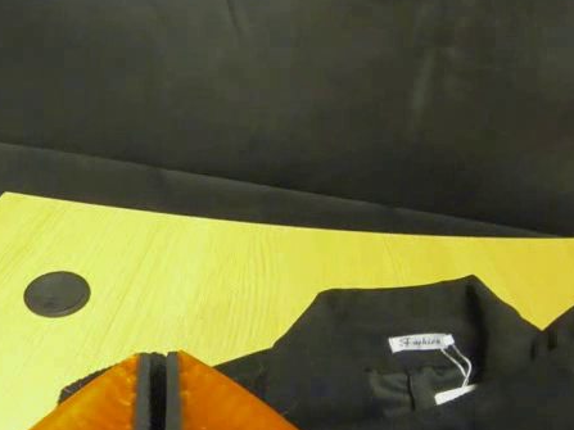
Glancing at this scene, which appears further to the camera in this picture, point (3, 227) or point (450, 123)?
point (450, 123)

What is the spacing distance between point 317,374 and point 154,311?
0.393 feet

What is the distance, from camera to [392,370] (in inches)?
9.19

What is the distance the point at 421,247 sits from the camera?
0.387 metres

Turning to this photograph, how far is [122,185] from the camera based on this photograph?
49.4 cm

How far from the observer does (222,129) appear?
0.456m

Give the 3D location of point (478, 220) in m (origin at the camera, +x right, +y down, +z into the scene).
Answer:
(0.267, 0.016, 0.518)

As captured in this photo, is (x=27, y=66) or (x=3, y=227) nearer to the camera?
(x=3, y=227)

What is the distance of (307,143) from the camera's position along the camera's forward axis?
0.462 meters

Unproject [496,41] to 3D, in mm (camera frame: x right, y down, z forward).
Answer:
(255, -201, 381)

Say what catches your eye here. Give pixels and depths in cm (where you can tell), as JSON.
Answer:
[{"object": "yellow wooden table", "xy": [167, 276], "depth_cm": 29.5}, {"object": "white label", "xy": [421, 343], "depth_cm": 25.7}, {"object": "black garment", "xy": [488, 398]}]

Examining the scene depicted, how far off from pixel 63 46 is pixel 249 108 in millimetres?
247

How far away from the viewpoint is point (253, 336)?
0.261 meters

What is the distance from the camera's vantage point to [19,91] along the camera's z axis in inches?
16.50

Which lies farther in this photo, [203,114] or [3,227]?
[203,114]

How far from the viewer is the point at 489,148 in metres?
0.454

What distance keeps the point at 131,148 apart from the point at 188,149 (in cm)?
7.3

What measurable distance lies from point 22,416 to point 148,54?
0.422 metres
